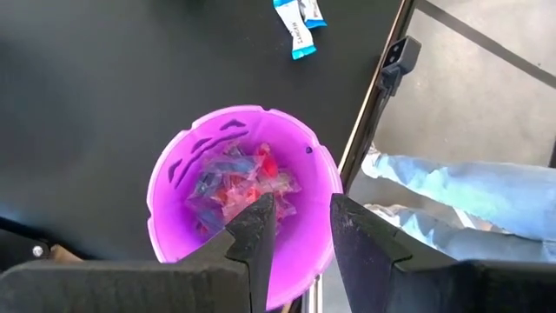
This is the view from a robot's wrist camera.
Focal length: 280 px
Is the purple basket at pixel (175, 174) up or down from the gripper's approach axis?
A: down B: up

A

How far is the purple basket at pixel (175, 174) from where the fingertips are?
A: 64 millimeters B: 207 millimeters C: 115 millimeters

B

